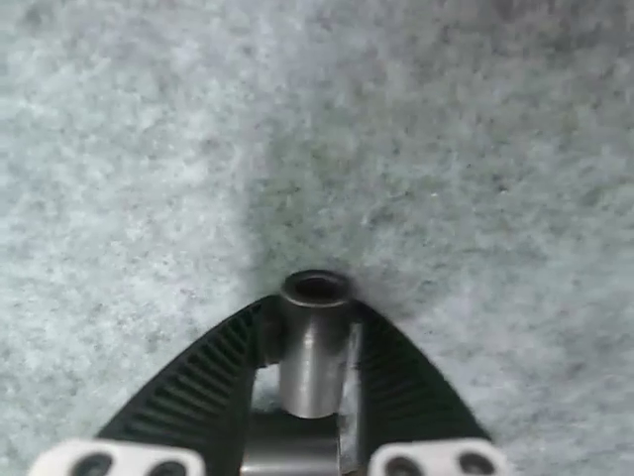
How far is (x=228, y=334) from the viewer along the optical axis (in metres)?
0.11

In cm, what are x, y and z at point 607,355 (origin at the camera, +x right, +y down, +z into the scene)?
(7.9, 3.3, 12.6)

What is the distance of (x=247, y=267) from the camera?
0.12 meters

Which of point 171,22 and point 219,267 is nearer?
point 171,22

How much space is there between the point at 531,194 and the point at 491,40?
3.7 centimetres

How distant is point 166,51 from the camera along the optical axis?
96 mm

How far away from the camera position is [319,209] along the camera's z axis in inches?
4.34

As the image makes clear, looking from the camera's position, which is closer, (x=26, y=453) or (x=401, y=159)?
(x=401, y=159)

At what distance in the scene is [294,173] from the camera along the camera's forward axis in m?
0.11

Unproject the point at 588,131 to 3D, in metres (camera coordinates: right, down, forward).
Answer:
(0.060, -0.024, 0.102)

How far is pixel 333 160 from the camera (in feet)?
0.35

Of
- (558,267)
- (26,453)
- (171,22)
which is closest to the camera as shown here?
(171,22)

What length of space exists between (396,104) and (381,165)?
14mm

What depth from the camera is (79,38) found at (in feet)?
0.31

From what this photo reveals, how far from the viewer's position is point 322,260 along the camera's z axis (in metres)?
0.12

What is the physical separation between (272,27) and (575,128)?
0.07 meters

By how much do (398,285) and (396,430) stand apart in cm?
4.3

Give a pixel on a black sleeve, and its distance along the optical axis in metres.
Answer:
[314,342], 0.106 metres
